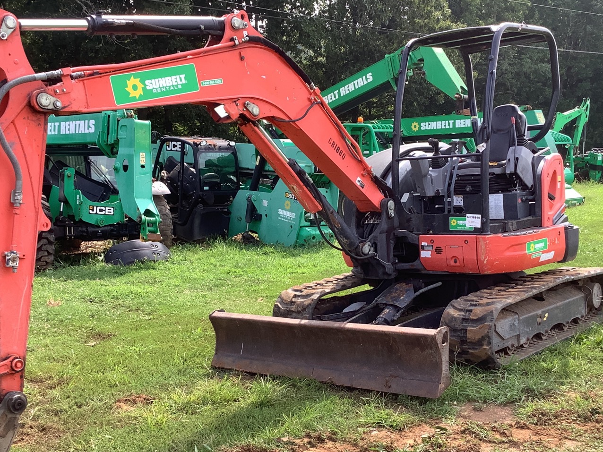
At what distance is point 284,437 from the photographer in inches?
182

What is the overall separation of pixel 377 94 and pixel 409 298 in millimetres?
7545

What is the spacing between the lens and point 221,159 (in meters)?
14.4

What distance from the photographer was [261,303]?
335 inches

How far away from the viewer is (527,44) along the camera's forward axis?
737 centimetres

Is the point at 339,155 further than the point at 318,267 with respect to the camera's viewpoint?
No

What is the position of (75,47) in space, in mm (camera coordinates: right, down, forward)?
(-6499, -5105, 21868)

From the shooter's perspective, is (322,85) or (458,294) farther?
(322,85)

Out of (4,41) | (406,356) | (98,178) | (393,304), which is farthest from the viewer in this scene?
(98,178)

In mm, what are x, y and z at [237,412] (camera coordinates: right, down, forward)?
(-434, 1274, 5047)

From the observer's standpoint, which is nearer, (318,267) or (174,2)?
(318,267)

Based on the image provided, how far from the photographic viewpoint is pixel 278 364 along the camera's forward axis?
583cm

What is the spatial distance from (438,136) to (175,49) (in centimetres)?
981

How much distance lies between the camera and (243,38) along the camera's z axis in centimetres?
516

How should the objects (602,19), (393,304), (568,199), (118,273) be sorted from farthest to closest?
(602,19)
(568,199)
(118,273)
(393,304)

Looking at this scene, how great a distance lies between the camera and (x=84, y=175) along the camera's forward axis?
12349 mm

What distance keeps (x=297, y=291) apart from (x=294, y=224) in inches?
234

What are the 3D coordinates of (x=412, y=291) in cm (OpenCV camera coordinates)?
(95, 56, 638)

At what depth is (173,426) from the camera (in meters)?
4.80

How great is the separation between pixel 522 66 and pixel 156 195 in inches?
1082

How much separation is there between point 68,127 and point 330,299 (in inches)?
267

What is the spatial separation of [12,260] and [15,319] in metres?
0.33

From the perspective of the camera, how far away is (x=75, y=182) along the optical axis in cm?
1205
